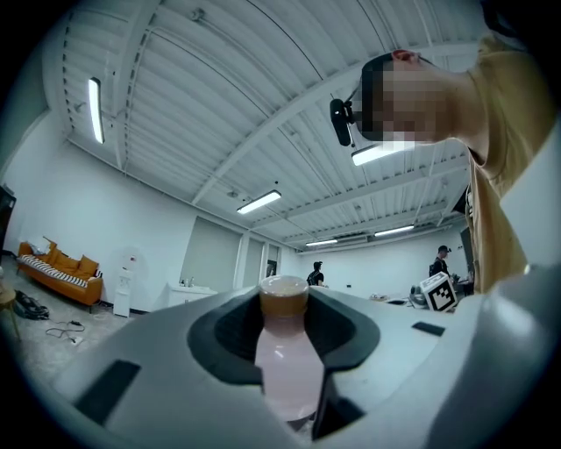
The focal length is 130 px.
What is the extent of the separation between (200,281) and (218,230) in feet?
4.734

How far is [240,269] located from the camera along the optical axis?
366.5 cm

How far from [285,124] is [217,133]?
89.2 centimetres

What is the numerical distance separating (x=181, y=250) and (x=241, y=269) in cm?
174.4

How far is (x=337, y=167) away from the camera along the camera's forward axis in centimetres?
189.8

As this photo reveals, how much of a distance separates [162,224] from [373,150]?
3926mm

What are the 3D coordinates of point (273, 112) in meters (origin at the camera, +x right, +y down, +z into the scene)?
(-0.067, -1.224, 1.212)

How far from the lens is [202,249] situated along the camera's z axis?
3061 mm

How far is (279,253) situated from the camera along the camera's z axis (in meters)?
5.047

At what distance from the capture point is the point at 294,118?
128.0 centimetres

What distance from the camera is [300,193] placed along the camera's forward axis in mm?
2579

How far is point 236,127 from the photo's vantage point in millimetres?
1395

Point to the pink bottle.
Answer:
(285,368)

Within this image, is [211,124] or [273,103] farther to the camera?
[211,124]

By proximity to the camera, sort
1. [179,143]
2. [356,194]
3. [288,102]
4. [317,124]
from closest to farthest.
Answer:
[288,102] < [317,124] < [179,143] < [356,194]

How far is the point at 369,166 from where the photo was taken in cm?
176.1

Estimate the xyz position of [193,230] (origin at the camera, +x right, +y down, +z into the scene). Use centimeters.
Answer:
(-216.4, 17.6, 296.2)

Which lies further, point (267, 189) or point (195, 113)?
point (267, 189)
